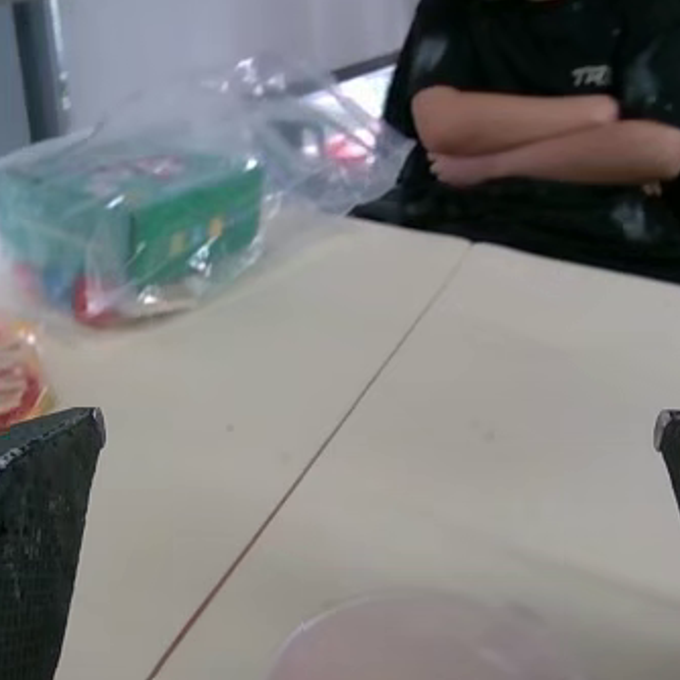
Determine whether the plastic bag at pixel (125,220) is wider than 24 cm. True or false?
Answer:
False
